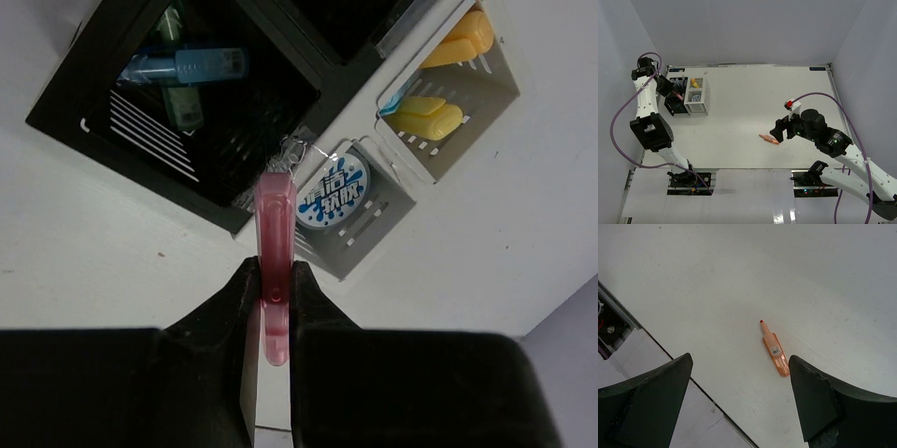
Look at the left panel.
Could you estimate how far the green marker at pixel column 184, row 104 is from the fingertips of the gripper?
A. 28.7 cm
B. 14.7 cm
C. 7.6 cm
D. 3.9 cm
B
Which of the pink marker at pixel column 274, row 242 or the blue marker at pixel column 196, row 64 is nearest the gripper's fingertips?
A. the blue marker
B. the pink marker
B
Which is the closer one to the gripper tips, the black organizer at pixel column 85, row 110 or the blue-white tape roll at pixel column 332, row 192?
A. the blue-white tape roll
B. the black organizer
B
